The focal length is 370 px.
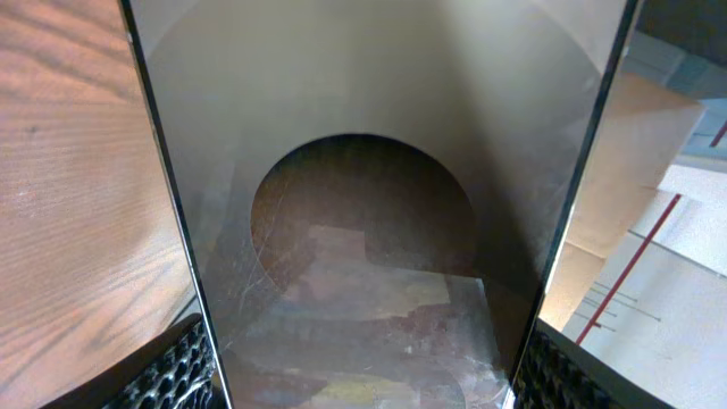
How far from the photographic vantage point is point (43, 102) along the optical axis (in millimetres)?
182

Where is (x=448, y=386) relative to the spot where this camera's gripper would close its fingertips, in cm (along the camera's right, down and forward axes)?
(2.1, 1.1, -0.5)

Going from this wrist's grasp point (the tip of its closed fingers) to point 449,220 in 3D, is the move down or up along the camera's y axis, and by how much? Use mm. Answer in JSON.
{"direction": "up", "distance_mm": 31}

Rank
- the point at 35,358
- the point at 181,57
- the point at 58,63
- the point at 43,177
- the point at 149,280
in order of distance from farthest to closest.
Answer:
the point at 149,280 > the point at 35,358 > the point at 43,177 > the point at 58,63 > the point at 181,57

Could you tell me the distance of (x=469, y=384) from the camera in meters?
0.089

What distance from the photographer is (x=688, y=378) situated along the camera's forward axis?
257.0 cm

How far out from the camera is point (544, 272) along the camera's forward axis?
7.5 cm

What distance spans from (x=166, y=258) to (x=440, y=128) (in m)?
0.394

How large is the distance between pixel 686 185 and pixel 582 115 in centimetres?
285.1

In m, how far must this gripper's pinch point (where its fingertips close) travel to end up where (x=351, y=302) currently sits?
0.018

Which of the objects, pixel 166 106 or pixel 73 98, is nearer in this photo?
pixel 166 106

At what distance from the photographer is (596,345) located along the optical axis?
3.214 meters

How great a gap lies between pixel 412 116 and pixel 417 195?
0.015 m

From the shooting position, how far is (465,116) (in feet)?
0.210

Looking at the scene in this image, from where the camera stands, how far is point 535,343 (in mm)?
87

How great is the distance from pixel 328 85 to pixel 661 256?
368.6 cm

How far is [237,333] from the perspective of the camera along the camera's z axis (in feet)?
0.286

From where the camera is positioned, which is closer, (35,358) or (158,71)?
(158,71)

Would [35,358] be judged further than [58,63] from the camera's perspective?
Yes

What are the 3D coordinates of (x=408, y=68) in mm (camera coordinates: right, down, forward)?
(7, -23, 61)

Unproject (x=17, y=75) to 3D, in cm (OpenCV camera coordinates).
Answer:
(-15.8, -5.8, 16.5)

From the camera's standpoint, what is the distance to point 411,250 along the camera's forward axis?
2.94 inches

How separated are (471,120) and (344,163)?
24 mm

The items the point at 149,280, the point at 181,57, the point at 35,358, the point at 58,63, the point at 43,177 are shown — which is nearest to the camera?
the point at 181,57

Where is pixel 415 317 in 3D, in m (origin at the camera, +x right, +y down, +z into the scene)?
(0.011, 0.025, 0.082)

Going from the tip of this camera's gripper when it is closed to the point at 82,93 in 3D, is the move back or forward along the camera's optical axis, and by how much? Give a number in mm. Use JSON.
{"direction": "forward", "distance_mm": 105}

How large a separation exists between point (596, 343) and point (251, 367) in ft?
12.831
